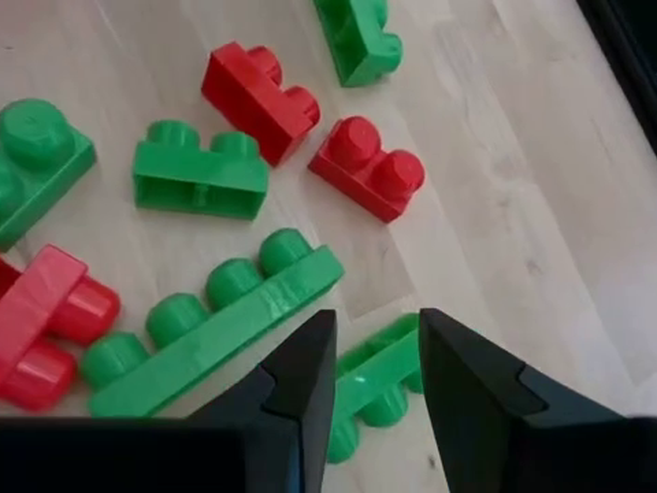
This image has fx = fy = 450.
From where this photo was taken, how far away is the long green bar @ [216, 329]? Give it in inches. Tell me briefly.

Approximately 7.9 inches.

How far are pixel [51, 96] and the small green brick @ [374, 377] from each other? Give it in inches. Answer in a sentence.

The distance is about 8.6 inches.

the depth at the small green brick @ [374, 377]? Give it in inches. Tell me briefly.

About 8.6 inches.

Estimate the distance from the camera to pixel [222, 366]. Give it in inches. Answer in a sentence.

That's 8.9 inches.

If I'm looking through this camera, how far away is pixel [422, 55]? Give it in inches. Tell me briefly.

Roughly 13.1 inches.

